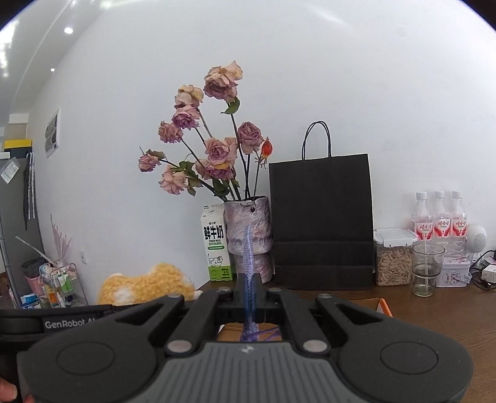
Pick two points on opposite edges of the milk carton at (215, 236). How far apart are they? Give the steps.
True size ~ 23.1 cm
Edges: (210, 205), (222, 280)
Apparent size = sqrt((222 - 210)**2 + (280 - 205)**2) = 76 px
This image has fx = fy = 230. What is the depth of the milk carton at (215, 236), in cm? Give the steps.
Depth = focal length * true size / apparent size = 230 * 23.1 / 76 = 69.9 cm
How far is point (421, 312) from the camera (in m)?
0.349
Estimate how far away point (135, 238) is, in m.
0.982
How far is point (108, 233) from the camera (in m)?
1.078
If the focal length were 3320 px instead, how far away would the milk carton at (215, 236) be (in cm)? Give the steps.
Depth = focal length * true size / apparent size = 3320 * 23.1 / 76 = 1009.1 cm
